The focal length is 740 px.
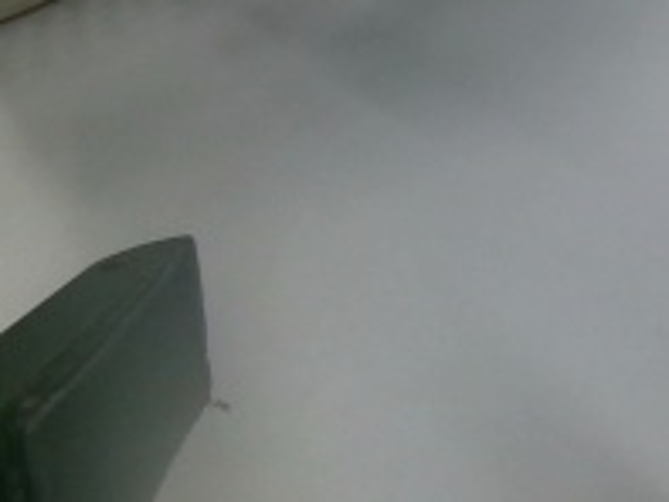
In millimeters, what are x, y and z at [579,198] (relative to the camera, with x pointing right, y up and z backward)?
(68, 15, -196)

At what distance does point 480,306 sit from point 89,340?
12.3 cm

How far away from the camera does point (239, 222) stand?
0.226 m

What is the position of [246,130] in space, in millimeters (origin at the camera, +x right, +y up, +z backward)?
(-28, 41, -256)

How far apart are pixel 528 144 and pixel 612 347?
7.5 centimetres

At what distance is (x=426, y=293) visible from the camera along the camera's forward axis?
0.190 meters

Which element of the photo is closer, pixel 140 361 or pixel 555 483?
pixel 140 361

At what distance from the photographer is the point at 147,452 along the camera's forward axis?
0.271 feet

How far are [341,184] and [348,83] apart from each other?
5.1 centimetres

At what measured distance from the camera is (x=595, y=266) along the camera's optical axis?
180 mm

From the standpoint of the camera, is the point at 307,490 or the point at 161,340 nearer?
the point at 161,340

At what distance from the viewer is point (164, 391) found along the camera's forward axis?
0.086 metres

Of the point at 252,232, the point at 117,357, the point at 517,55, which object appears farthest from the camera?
the point at 517,55

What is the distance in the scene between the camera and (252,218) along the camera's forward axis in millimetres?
225

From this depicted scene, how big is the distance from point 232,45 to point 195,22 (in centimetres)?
3.1

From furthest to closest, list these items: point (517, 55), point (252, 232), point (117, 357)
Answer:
1. point (517, 55)
2. point (252, 232)
3. point (117, 357)

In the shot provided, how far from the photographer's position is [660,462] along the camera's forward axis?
0.144 m

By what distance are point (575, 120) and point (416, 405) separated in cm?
10.4

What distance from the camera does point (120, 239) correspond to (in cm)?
23.5

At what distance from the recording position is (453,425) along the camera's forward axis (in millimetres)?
164

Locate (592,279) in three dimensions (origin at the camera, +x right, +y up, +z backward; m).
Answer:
(0.065, -0.007, -0.177)

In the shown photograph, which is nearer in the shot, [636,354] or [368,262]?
[636,354]

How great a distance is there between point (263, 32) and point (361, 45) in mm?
45
